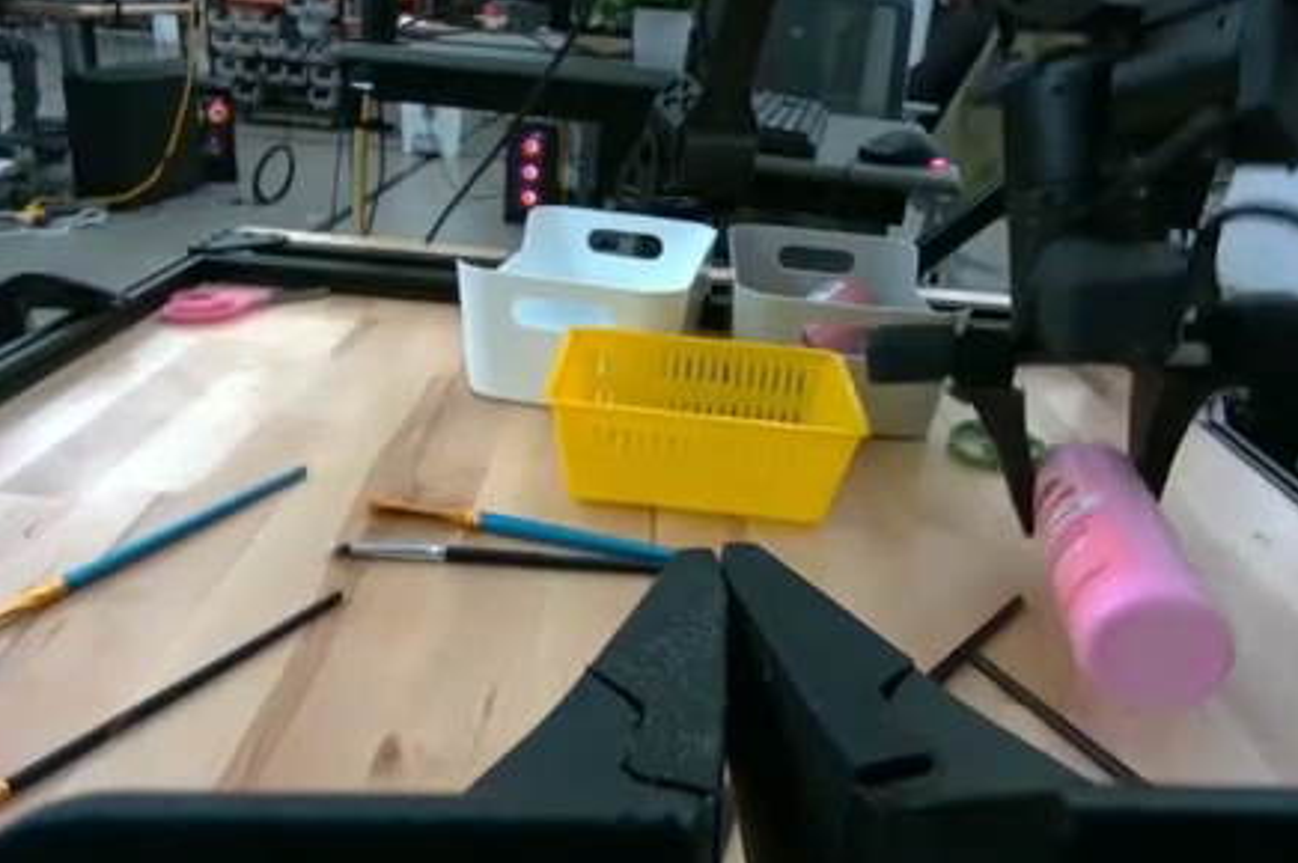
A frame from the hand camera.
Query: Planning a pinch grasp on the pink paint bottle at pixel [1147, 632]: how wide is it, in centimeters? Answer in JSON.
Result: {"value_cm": 4.7}
